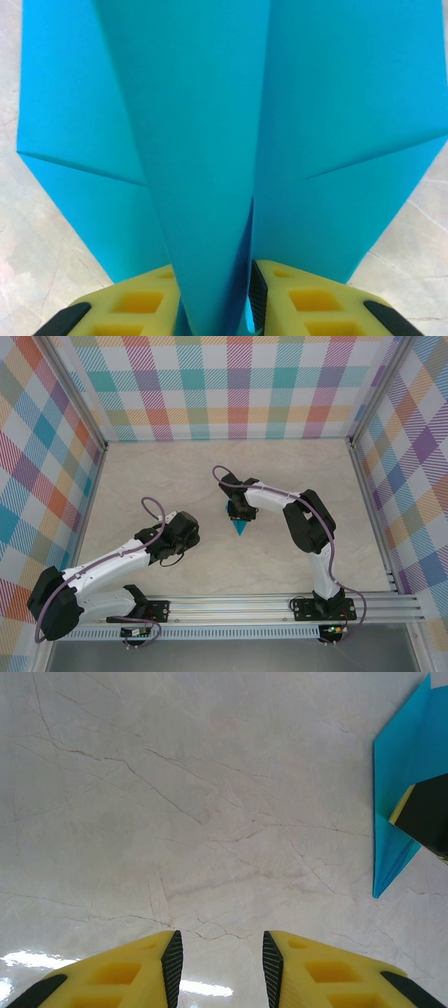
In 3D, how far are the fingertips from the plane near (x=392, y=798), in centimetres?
Approx. 22.6 cm
